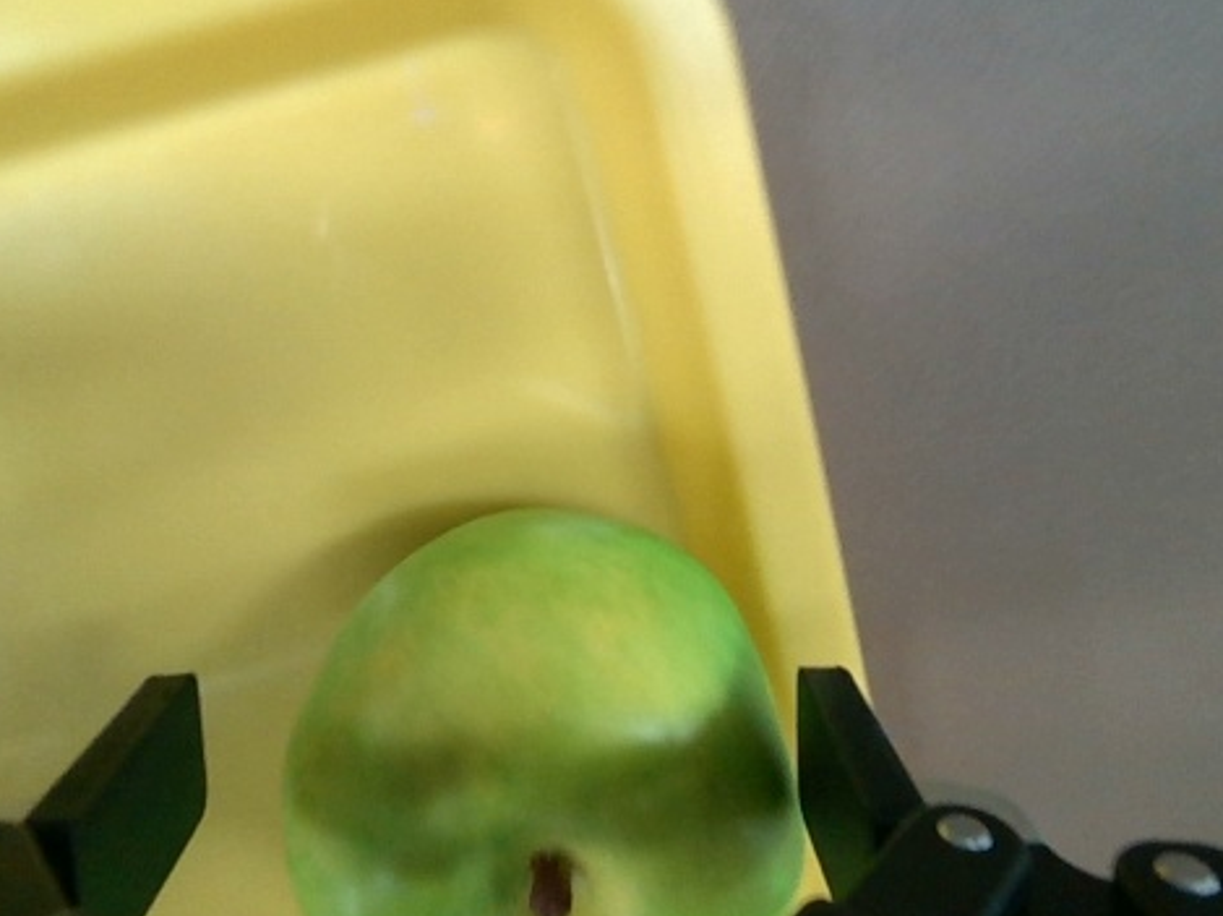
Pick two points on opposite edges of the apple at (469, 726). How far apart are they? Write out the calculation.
True size ≈ 7.4 cm
Endpoints: (295, 726), (778, 726)
Size in pixels = 778 - 295 = 483 px
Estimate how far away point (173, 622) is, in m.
0.193
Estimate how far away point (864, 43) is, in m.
0.182
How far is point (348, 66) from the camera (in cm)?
16.6
